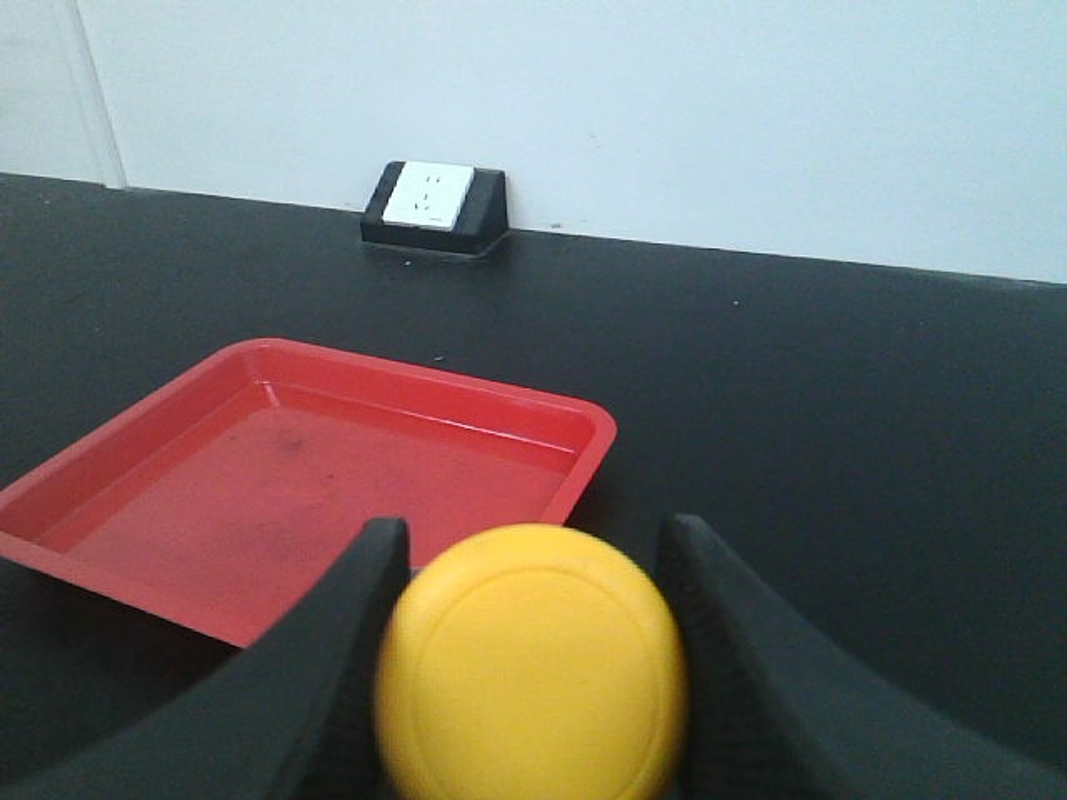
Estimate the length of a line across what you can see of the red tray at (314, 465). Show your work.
Actual size ≈ 30.9 cm
Endpoints: (44, 571), (518, 386)
Size in the image = √((518 - 44)² + (571 - 386)²) = 509 px
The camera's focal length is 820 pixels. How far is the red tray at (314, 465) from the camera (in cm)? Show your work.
Distance = focal length × actual size / size in the image = 820 × 30.9 / 509 = 49.8 cm
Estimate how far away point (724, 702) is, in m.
0.089
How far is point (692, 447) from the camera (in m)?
0.583
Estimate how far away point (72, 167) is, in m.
1.181
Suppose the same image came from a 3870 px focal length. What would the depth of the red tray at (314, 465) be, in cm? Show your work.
Distance = focal length × actual size / size in the image = 3870 × 30.9 / 509 = 234.9 cm
